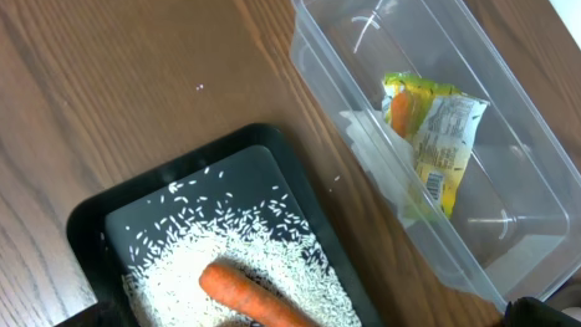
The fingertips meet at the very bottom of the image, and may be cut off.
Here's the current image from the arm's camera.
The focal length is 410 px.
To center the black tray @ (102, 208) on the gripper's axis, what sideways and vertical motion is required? Left 0.177 m and down 0.097 m.
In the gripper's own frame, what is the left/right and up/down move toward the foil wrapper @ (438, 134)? Right 0.117 m and down 0.061 m.
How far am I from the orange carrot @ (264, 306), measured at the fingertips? 0.258 m.
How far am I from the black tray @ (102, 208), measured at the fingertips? 0.297 m.
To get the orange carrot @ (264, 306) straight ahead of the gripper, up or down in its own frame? Down.
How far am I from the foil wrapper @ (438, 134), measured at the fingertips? 0.324 m.
